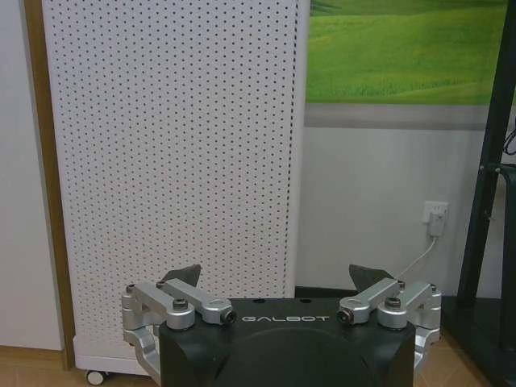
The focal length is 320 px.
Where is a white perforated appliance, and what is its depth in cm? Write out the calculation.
Pixel: (170, 161)
Edge pixels: (60, 178), (297, 178)
Apparent size = 297 - 60 = 237 px
Actual size ≈ 53.6 cm
Distance from the camera = focal length · actual size / apparent size = 320 · 53.6 / 237 = 72.4 cm
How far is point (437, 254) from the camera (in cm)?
119.5
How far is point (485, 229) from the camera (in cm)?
101.1
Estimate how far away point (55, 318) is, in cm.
83.0
